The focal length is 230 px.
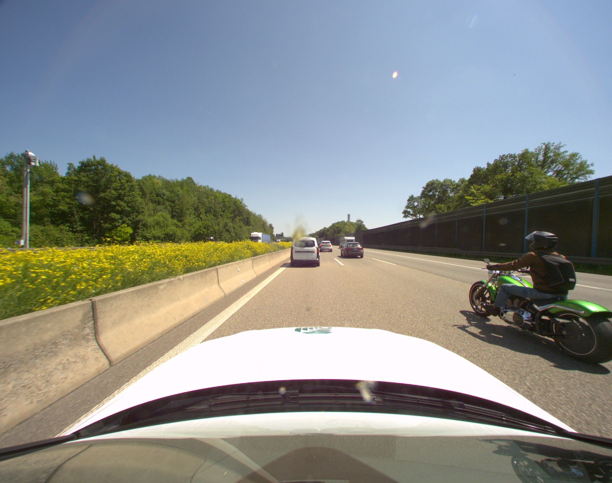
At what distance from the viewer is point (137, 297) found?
3.47m

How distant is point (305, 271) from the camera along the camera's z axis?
37.4 ft

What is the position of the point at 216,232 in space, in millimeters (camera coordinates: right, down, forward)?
(-26654, -2060, 65059)

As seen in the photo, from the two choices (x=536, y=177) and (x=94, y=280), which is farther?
(x=536, y=177)

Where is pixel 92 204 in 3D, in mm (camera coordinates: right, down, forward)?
(-29144, -4762, 30640)

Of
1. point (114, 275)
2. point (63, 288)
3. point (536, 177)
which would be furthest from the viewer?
point (536, 177)

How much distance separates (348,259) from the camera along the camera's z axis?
61.7 ft

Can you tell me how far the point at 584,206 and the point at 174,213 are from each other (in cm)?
8227

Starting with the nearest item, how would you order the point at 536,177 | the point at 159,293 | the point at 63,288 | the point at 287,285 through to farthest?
the point at 63,288 < the point at 159,293 < the point at 287,285 < the point at 536,177

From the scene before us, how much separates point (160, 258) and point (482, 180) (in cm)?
6363

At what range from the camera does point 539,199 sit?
616 inches

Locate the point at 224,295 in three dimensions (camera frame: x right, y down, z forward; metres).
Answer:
(-2.35, 1.50, 6.31)

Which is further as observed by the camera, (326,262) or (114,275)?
(326,262)

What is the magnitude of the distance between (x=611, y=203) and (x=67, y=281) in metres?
20.6

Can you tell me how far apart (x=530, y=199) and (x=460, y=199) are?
129 feet

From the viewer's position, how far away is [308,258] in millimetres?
12911

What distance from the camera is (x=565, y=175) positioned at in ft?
141

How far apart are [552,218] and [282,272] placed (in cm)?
1752

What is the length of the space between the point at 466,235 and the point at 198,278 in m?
25.4

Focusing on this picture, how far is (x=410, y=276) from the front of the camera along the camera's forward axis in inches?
376

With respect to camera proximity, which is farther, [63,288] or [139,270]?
[139,270]

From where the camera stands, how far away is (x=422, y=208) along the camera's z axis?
77724 millimetres

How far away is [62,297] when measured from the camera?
268cm
